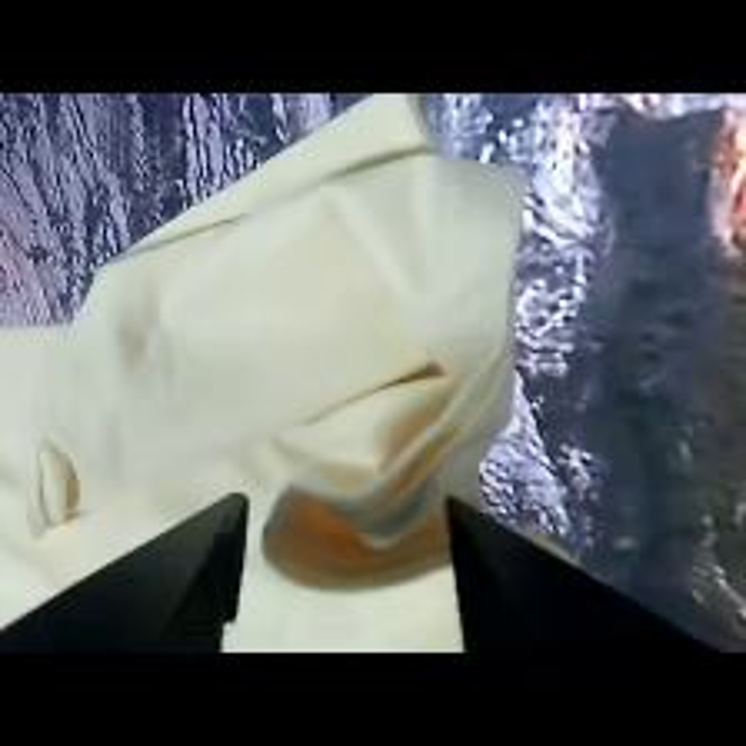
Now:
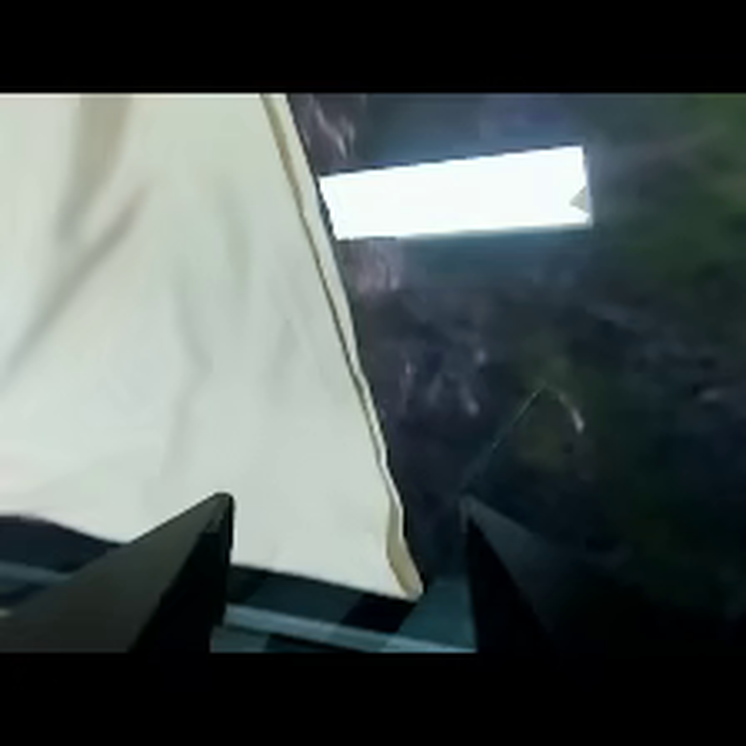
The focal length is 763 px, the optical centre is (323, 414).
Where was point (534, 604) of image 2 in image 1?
on the gripper
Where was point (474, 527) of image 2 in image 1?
on the gripper
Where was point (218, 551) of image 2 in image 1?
on the gripper
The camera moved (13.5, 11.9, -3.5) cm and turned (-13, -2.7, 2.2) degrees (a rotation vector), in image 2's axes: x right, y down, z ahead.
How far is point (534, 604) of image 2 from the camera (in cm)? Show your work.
Match in image 1: it moves with the camera, so can't triangulate
Depth ≈ 11.8 cm
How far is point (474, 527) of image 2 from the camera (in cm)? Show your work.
Match in image 1: it moves with the camera, so can't triangulate
Depth ≈ 15.1 cm
